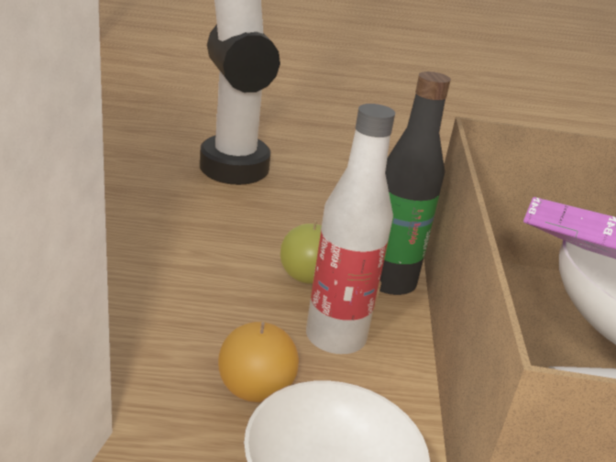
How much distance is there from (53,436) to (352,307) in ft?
0.927

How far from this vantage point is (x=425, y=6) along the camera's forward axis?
1.956m

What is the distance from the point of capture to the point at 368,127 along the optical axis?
56.3 centimetres

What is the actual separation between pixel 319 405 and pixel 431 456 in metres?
0.098

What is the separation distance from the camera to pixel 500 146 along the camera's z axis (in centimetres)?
76.2

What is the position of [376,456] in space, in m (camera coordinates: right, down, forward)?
(0.053, 0.176, 0.554)

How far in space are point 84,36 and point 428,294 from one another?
49.0 cm

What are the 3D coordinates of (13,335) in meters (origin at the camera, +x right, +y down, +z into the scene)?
(-0.159, 0.057, 0.376)

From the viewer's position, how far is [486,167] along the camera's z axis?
776mm

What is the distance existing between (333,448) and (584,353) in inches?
11.67

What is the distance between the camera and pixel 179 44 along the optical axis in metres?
1.416

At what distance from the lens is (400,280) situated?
0.746m

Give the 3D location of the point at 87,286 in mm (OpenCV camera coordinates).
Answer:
(-141, 36, 447)

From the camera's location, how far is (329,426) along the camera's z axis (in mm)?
571

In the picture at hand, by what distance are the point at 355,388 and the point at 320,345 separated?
3.72 inches

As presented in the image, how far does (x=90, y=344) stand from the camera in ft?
1.546

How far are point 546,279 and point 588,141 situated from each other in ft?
0.535

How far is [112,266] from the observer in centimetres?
73.7
